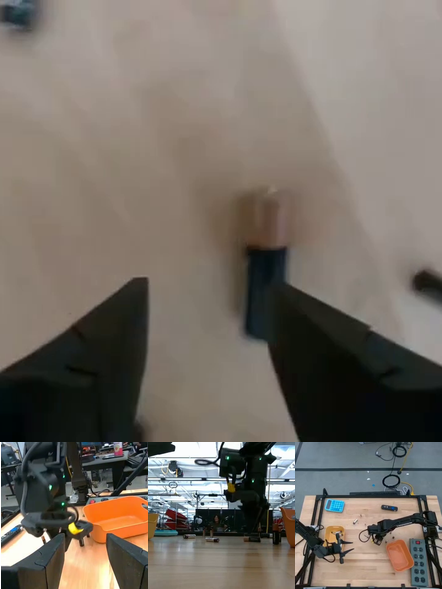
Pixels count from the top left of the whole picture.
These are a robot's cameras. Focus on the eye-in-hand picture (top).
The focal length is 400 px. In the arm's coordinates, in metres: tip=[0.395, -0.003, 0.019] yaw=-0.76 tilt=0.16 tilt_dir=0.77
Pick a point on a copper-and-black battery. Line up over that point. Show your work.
Copper-and-black battery: pixel (260, 260)
Going straight down, the gripper lands at: (204, 270)
Offset right in the picture ≈ 0.018 m
Offset up in the picture ≈ 0.003 m
Picture right, in the arm's axes = (cos(yaw), sin(yaw)) = (cos(-0.76), sin(-0.76)) = (0.725, -0.689)
Picture up, in the arm's axes = (-sin(yaw), cos(yaw)) = (0.689, 0.725)
Move = offset right · picture right + offset up · picture up = 0.018 · (0.725, -0.689) + 0.003 · (0.689, 0.725) = (0.015, -0.010) m
New position = tip + move = (0.395, -0.003) + (0.015, -0.010) = (0.410, -0.013) m
Length of the move = √(0.015² + (-0.010)²) = 0.018 m
Already lined up (within 0.02 m)? 0.018 < 0.02, so yes
